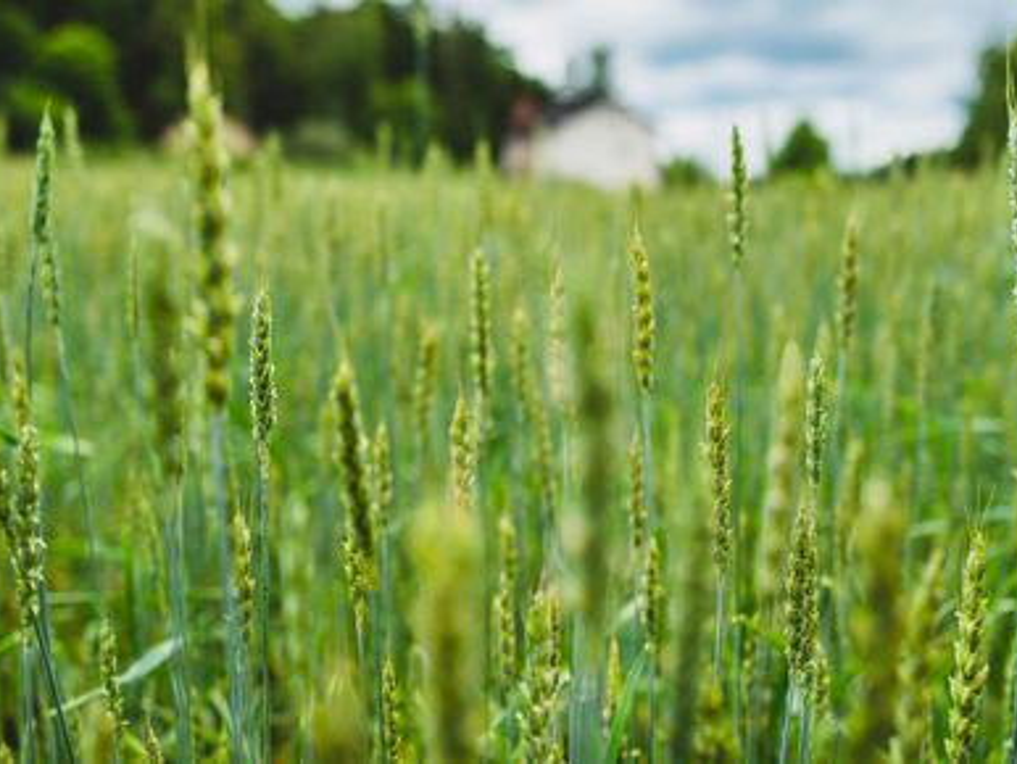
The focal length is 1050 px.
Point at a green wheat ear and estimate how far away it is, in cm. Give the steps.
Location: (212, 230)
Edge pixels: (204, 61), (219, 407)
Apparent size = √((219 − 204)² + (407 − 61)²) = 346 px
Actual size ≈ 9.5 cm
Distance from the camera = focal length × actual size / apparent size = 1050 × 9.5 / 346 = 28.8 cm
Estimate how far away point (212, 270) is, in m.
0.288
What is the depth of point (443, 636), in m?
0.280
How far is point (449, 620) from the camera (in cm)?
28.0
